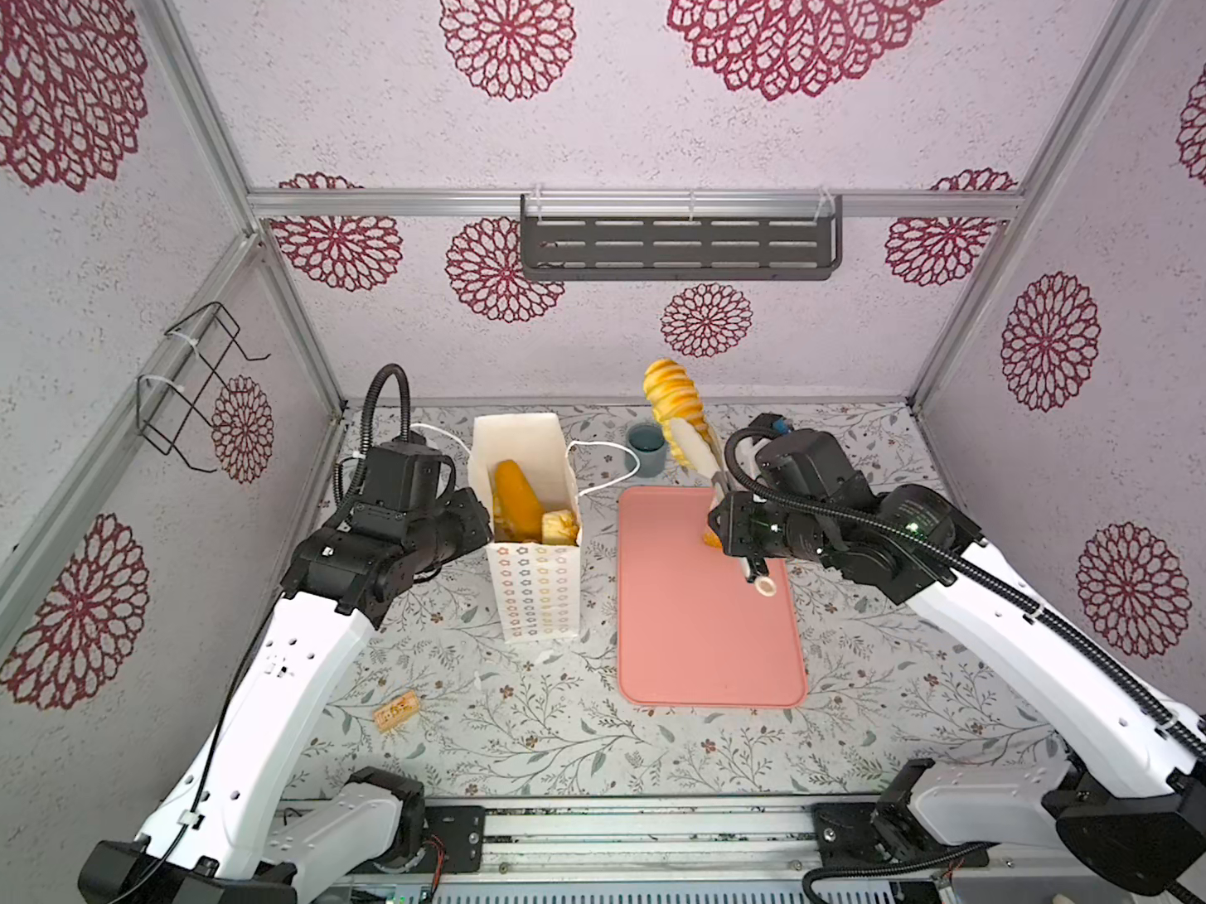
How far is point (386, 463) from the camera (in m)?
0.535
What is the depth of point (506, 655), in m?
0.909
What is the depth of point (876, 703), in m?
0.865
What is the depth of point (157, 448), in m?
0.713
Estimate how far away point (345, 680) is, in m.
0.436
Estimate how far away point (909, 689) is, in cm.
87.6
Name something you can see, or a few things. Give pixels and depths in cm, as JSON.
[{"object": "small wooden block", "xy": [402, 706], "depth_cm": 84.7}]
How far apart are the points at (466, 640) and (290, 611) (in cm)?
48.3
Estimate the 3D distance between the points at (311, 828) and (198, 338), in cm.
61.5
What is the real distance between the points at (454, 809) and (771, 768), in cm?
41.1
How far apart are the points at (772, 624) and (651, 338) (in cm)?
68.4
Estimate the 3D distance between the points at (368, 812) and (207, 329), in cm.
64.4
